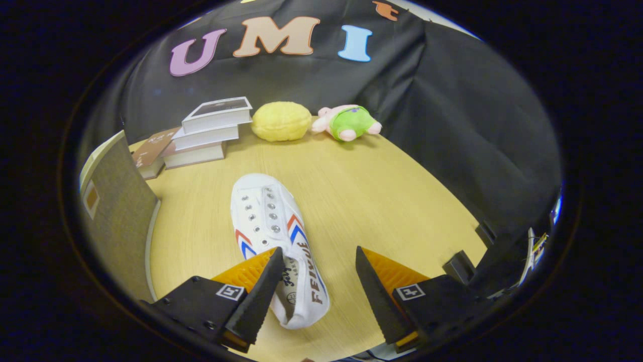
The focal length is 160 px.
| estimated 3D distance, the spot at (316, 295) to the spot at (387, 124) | 38 in. |
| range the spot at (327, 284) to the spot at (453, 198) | 15 in. |
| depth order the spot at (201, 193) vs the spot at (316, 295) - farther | The spot at (201, 193). |
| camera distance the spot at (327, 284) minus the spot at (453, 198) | -7 in. |
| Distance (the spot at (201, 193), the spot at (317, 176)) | 9 in. |
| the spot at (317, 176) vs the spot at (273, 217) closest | The spot at (273, 217). |
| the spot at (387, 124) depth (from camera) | 33 in. |
